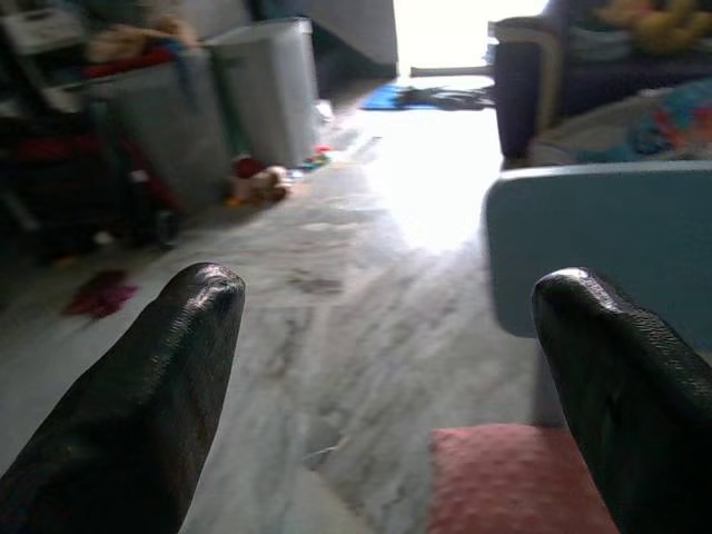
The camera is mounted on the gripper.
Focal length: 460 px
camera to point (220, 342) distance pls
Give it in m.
~0.084m.
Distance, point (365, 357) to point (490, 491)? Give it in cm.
~63.7cm.
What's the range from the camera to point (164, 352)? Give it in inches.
~2.6in.
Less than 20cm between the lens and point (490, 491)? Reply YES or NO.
NO.
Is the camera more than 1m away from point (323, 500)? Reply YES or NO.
NO.
